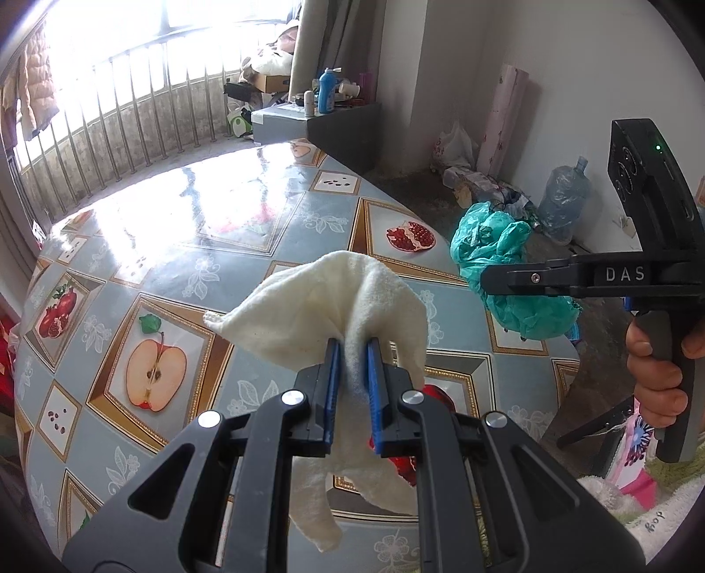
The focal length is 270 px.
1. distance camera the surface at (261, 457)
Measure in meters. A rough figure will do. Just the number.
0.05
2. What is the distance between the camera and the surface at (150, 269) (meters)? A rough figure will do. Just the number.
0.25
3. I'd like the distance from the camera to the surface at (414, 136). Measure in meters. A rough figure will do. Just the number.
1.30
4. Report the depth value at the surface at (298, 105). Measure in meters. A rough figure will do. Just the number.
1.04
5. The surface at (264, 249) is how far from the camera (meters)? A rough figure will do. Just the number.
0.28
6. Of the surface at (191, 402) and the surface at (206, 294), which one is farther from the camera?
surface at (206, 294)
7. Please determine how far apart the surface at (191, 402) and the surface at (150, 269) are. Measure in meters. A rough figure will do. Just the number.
0.17
